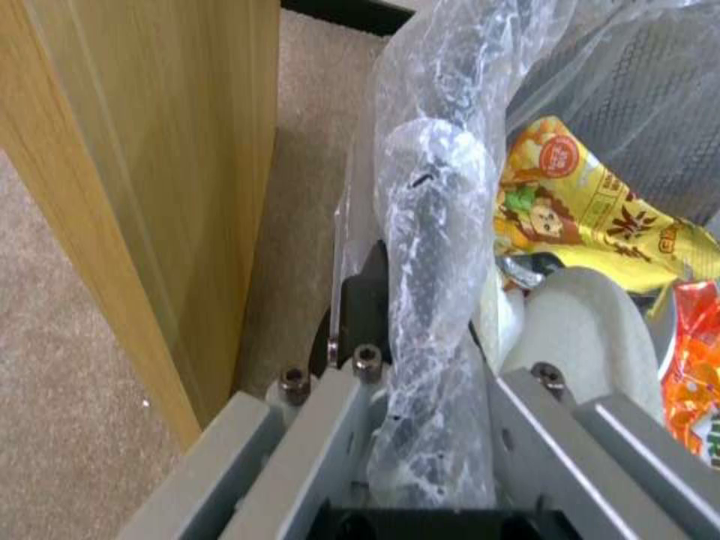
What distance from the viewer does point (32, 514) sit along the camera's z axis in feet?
1.176

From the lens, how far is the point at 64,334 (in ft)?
1.432

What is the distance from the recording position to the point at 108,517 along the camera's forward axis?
36.7 centimetres

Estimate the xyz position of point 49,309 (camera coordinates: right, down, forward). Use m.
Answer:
(-0.382, 0.035, 0.447)

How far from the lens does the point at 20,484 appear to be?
14.45 inches

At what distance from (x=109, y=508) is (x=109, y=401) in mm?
88

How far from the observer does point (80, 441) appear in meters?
0.392

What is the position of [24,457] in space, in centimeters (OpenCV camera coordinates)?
(-34.8, 14.5, 37.7)

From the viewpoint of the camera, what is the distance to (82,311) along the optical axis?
0.451m

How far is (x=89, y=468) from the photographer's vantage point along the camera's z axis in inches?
15.06

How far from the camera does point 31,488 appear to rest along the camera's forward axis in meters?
0.367

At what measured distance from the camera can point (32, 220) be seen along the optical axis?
1.635 feet

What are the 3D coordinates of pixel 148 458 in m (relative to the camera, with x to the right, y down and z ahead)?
(-0.228, 0.153, 0.395)

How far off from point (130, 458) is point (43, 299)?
0.657ft
